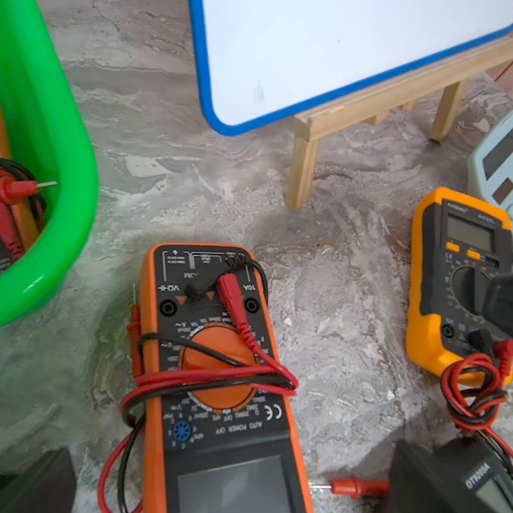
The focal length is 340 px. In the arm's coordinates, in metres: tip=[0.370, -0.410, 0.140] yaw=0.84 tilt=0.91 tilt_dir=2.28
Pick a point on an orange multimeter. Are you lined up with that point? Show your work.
Orange multimeter: pixel (225, 484)
Spot straight below the gripper: (207, 448)
Gap right in the image ~ 0.010 m
Gap up in the image ~ -0.014 m
Image right, in the arm's axes = (cos(yaw), sin(yaw)) = (cos(0.84), sin(0.84)) = (0.667, 0.745)
Image up, in the arm's axes = (-sin(yaw), cos(yaw)) = (-0.745, 0.667)
Move = gap right * image right + gap up * image up = 0.010 * (0.667, 0.745) + (-0.014) * (-0.745, 0.667) = (0.017, -0.002) m
Goal = tip + move = (0.370, -0.410) + (0.017, -0.002) = (0.387, -0.412) m
Distance to move = sqrt(0.017**2 + (-0.002)**2) = 0.017 m
Lined up (within 0.02 m)? 0.017 < 0.02, so yes
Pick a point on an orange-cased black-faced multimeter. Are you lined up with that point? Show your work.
Orange-cased black-faced multimeter: pixel (461, 229)
Spot straight below the gripper: (207, 448)
Gap right in the image ~ 0.197 m
Gap up in the image ~ 0.143 m
Image right, in the arm's axes = (cos(yaw), sin(yaw)) = (cos(0.84), sin(0.84)) = (0.667, 0.745)
Image up, in the arm's axes = (-sin(yaw), cos(yaw)) = (-0.745, 0.667)
Move = gap right * image right + gap up * image up = 0.197 * (0.667, 0.745) + 0.143 * (-0.745, 0.667) = (0.025, 0.242) m
Goal = tip + move = (0.370, -0.410) + (0.025, 0.242) = (0.395, -0.168) m
Distance to move = sqrt(0.025**2 + 0.242**2) = 0.243 m
Lined up (within 0.02 m)? 0.243 >= 0.02, so no
